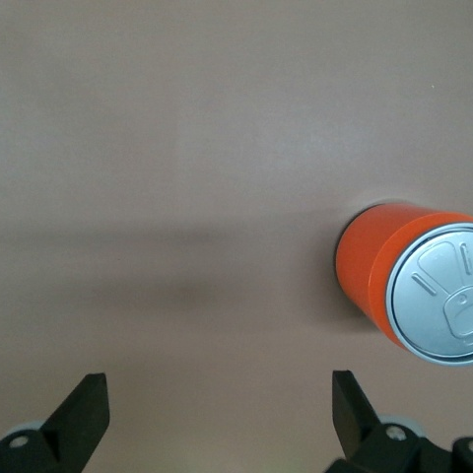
[request] if the hand moves 5 in straight ahead, does it still fall short of the orange can
a. No b. Yes
[reply] b. Yes
